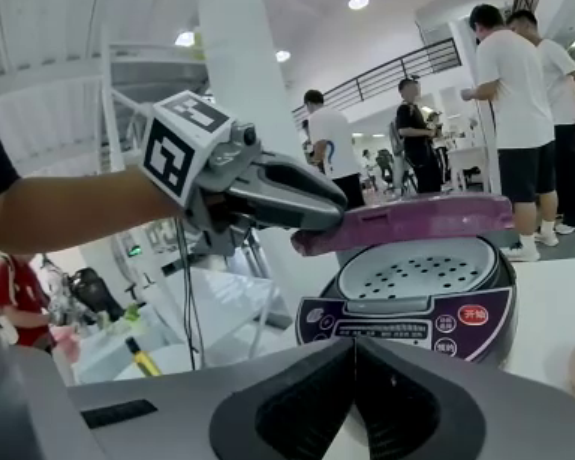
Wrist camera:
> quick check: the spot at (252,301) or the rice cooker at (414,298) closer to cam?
The rice cooker at (414,298).
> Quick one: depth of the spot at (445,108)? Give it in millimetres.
Approximately 4406 mm.
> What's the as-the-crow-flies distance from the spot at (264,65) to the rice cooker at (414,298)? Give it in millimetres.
Approximately 1114 mm.
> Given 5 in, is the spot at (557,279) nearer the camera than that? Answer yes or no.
No.
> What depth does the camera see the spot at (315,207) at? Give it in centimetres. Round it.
Approximately 19 cm.
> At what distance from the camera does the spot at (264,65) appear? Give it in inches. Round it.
Approximately 36 in.
